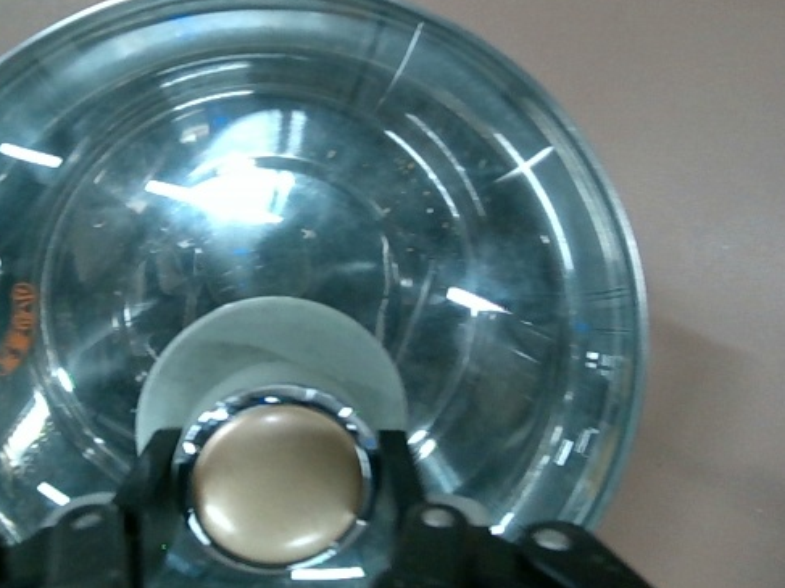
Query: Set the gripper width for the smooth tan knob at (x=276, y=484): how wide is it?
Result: 0.036 m
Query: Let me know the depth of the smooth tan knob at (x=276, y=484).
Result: 0.135 m
